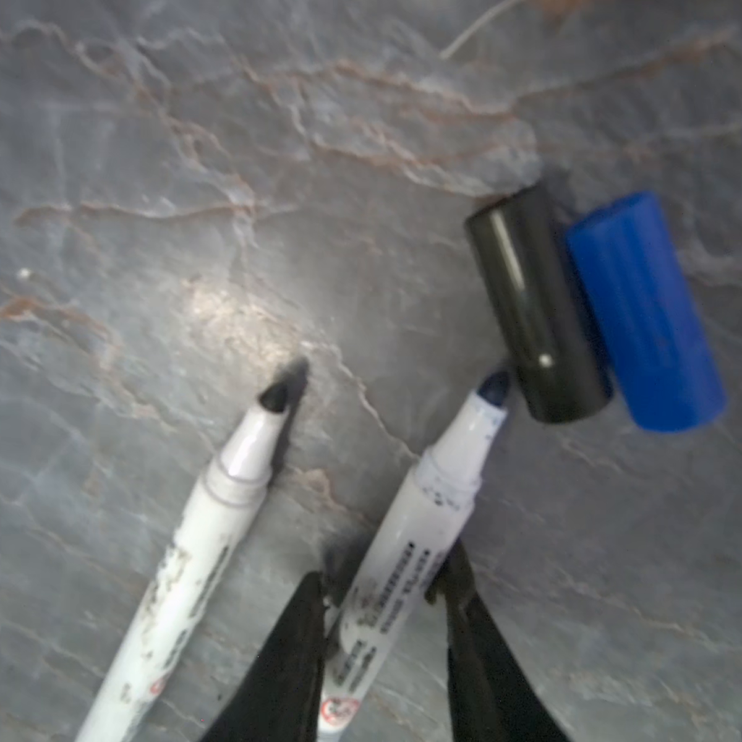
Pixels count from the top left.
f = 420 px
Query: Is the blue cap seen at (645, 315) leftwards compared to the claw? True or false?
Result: False
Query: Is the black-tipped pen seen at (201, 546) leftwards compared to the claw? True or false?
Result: True
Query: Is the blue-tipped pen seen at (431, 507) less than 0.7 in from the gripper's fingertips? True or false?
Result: False
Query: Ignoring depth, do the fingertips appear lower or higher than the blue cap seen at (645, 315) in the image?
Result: Lower
